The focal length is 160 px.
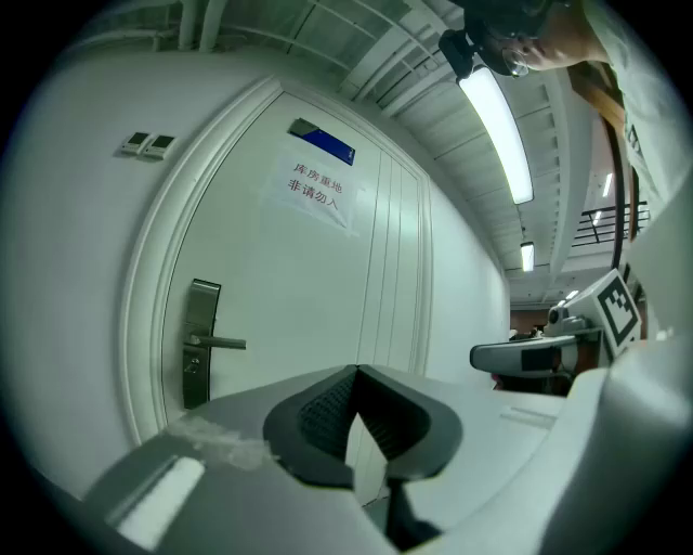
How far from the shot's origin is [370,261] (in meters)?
0.618

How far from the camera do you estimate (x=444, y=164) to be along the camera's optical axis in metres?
1.128

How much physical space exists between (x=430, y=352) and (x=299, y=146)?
108.2 cm

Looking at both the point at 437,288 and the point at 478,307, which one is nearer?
the point at 437,288

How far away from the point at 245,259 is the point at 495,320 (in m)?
2.355

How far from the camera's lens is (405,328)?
2.251 ft

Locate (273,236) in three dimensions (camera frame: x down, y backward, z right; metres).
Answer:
(-0.121, -0.435, -0.217)

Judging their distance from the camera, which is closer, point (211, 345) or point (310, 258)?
point (211, 345)

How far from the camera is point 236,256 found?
0.377 m

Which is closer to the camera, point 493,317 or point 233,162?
point 233,162

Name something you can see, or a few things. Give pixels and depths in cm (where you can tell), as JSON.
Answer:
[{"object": "blue sign", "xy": [322, 144], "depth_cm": 55.3}, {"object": "lock plate", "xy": [199, 340]}]

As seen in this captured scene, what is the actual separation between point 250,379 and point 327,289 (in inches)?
13.44

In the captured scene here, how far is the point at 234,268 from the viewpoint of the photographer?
37.1 cm

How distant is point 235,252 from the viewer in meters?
0.375

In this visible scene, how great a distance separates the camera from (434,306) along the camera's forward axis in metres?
0.793

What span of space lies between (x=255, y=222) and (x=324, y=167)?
0.346 metres

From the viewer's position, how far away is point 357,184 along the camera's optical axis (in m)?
0.628

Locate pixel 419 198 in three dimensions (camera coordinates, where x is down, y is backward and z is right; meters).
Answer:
(-0.479, -0.875, 0.421)
